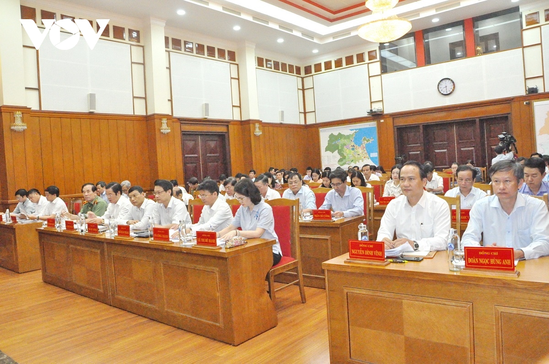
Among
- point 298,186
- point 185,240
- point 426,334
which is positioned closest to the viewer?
point 426,334

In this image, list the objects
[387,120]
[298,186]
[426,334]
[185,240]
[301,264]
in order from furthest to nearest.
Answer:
[387,120] → [298,186] → [301,264] → [185,240] → [426,334]

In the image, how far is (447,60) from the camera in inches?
424

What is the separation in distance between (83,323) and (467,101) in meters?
10.4

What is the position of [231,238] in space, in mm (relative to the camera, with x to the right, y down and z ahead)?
(-330, 431, 3035)

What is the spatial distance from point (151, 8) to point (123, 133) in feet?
9.02

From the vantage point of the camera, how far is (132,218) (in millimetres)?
4902

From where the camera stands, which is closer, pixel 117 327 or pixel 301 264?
pixel 117 327

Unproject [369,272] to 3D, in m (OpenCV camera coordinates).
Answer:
(0.51, 0.48, 2.12)

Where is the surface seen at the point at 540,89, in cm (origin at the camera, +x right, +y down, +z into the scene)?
(641, -223, 957)

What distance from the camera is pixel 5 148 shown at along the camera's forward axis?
699 centimetres

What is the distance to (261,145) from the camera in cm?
1163

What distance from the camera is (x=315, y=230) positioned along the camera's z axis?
13.8 feet

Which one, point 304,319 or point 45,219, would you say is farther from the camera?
point 45,219

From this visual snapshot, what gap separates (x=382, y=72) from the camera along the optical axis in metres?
11.8

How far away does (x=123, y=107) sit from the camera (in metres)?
8.81

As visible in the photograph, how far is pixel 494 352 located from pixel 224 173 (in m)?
9.64

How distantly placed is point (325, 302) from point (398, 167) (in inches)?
118

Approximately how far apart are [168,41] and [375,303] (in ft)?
29.5

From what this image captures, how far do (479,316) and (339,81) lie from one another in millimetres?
11411

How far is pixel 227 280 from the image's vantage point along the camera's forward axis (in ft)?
9.27

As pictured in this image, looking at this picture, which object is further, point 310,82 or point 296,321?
point 310,82

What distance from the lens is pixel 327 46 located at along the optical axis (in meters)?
12.1
